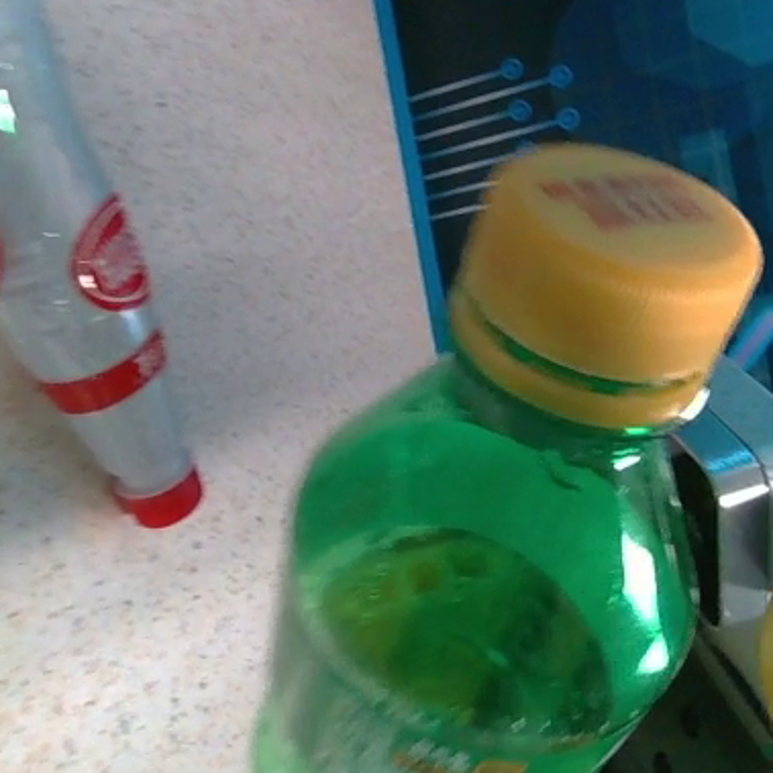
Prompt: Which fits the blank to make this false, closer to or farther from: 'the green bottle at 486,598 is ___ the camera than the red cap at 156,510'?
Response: farther from

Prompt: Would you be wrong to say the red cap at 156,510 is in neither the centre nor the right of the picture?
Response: no

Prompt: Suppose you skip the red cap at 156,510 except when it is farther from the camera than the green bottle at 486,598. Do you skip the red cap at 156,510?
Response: no

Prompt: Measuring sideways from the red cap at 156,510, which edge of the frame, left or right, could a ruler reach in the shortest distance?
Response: left

